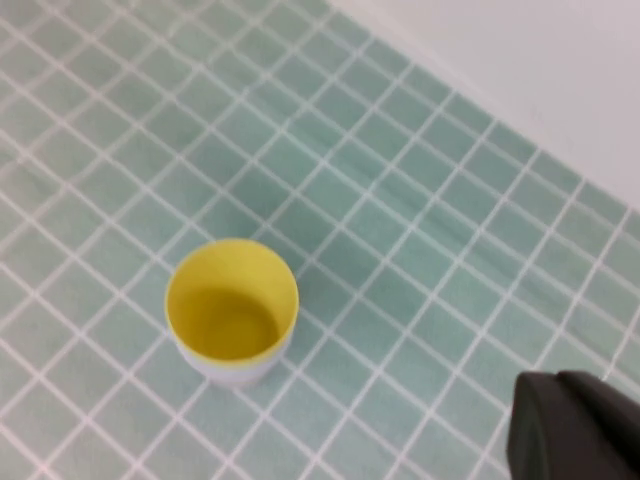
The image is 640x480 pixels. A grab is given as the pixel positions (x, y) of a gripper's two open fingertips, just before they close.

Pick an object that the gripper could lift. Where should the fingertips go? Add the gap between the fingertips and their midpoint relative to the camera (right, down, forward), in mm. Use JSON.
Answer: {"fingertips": [[269, 387], [290, 261]], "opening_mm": 89, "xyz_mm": [-21, 50, 407]}

